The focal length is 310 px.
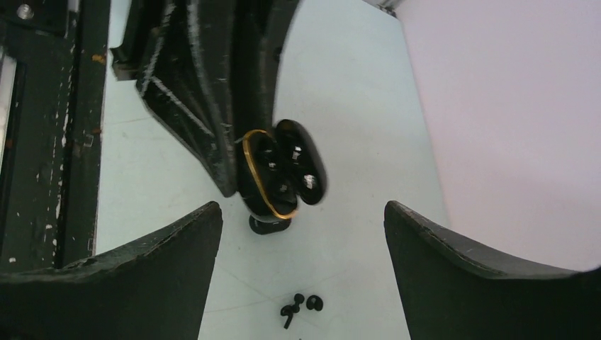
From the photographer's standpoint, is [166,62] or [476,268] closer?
[476,268]

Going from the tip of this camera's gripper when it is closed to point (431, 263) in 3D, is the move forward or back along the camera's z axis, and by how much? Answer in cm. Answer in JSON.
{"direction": "back", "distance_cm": 5.6}

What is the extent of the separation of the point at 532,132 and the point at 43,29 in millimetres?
804

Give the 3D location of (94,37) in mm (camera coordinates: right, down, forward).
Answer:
(-274, -175, 396)

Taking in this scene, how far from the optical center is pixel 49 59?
352mm

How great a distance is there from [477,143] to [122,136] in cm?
69.3

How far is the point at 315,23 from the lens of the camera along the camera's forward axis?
0.65m

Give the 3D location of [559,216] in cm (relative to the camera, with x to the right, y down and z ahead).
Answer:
(47.5, 8.5, 55.9)

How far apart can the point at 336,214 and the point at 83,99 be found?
0.40m

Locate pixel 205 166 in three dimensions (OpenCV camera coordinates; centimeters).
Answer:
(-6.0, -0.2, 18.6)

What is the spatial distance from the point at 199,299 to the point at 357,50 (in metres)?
0.70

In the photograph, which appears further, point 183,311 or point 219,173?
point 219,173

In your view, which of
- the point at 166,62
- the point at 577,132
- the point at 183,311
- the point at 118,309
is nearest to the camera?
the point at 118,309

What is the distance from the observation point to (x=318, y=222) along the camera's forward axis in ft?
1.67

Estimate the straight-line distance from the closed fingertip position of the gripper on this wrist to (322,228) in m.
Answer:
0.37

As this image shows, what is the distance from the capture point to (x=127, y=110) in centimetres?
38.7

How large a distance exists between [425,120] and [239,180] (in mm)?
731

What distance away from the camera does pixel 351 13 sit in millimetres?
744

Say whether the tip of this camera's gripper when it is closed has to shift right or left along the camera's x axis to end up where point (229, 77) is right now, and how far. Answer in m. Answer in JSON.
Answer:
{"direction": "left", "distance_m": 0.037}

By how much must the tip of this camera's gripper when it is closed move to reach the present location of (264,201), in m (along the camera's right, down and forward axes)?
(-0.021, -0.001, 0.017)

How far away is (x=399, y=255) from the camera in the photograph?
0.12 m

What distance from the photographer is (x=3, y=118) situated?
1.030ft

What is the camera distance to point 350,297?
0.50 m

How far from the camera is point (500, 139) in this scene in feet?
2.12

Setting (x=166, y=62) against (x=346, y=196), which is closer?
(x=166, y=62)

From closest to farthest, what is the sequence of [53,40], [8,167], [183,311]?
[183,311], [8,167], [53,40]

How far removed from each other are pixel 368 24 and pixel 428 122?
29.6 centimetres
